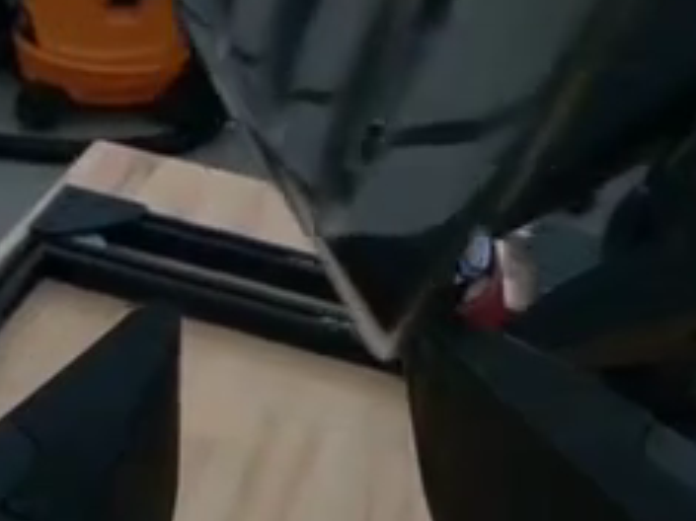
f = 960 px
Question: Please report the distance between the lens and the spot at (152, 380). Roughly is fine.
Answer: The spot at (152, 380) sits about 8 cm away.

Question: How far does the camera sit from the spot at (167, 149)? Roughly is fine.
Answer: I'd say 245 cm.

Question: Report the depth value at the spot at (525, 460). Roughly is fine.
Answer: That's 8 cm.

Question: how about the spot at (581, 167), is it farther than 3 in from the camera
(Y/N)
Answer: Y

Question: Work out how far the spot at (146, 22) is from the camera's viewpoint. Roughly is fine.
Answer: About 239 cm.

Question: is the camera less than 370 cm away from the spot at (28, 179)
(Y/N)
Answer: Y

